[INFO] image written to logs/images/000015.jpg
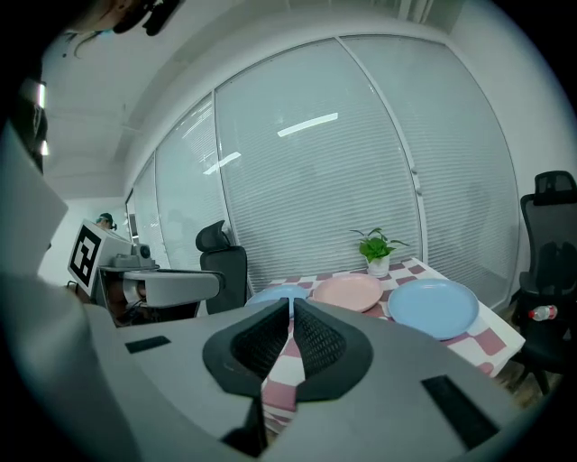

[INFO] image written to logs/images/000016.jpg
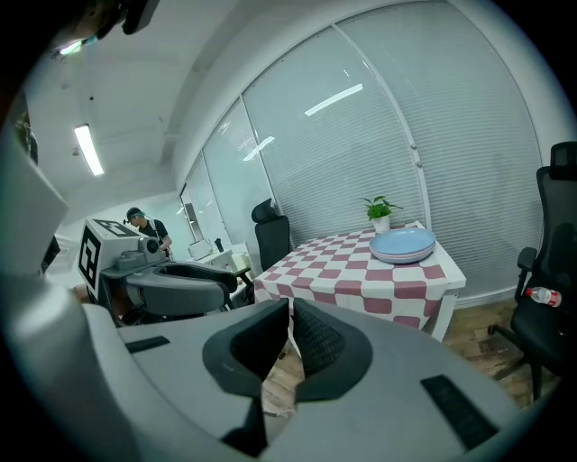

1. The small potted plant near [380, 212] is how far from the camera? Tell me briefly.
Depth: 658 mm.
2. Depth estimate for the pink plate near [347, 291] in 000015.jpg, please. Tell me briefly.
Depth: 489 mm.
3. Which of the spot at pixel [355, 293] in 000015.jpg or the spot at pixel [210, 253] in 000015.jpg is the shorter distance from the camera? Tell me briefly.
The spot at pixel [355, 293] in 000015.jpg is in front.
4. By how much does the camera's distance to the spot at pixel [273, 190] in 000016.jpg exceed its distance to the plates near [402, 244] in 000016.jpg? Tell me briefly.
The spot at pixel [273, 190] in 000016.jpg sits 766 mm further back.
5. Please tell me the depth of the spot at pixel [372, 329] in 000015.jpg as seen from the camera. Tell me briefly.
Somewhere near 54 mm.
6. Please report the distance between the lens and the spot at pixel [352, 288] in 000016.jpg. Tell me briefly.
It's about 375 mm away.
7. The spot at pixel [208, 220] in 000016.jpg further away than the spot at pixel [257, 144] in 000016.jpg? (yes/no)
yes
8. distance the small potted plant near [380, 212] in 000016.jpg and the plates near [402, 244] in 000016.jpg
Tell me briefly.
Roughly 254 mm in a straight line.
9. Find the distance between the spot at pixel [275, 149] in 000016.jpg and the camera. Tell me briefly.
Close to 1086 mm.
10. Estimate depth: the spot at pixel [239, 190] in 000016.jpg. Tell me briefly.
The camera is 1486 mm from the spot at pixel [239, 190] in 000016.jpg.
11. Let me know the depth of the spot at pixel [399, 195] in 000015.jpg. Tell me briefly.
Somewhere near 571 mm.
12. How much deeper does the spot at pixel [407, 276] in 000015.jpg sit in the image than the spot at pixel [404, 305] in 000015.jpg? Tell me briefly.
Around 144 mm deeper.
